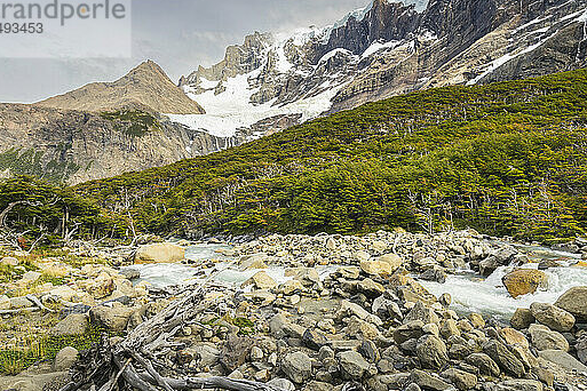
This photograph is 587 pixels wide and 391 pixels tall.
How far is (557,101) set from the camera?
43.5 metres

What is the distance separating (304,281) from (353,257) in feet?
12.7

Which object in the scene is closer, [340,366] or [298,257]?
[340,366]

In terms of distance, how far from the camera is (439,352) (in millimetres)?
4342

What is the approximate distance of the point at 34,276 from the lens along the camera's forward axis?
1099 centimetres

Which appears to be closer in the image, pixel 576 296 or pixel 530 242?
pixel 576 296

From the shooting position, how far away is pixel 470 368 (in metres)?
3.98

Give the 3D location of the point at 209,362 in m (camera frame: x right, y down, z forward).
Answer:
(-1.32, 2.67, 4.99)

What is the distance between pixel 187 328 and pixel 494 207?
18854 mm

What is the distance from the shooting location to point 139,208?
1748 inches

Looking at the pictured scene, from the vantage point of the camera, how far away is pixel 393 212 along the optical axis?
2162cm

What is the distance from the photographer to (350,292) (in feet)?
29.2

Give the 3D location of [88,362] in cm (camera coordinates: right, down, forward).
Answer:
(-244, 200, 377)

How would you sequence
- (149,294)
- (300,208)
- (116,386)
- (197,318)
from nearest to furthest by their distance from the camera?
(116,386)
(197,318)
(149,294)
(300,208)

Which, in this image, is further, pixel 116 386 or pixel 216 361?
pixel 216 361

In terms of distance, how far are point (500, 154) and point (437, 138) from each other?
15.9 m

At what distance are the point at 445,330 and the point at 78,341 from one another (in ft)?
22.3

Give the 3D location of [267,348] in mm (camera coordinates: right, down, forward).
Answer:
(-432, 2551, 5201)

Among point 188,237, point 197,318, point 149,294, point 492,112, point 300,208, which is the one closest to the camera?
point 197,318

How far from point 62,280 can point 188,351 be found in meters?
8.47

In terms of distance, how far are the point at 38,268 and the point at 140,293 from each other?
5.90 m

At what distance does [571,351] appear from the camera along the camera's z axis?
4.74m

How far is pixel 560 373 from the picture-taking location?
406 cm
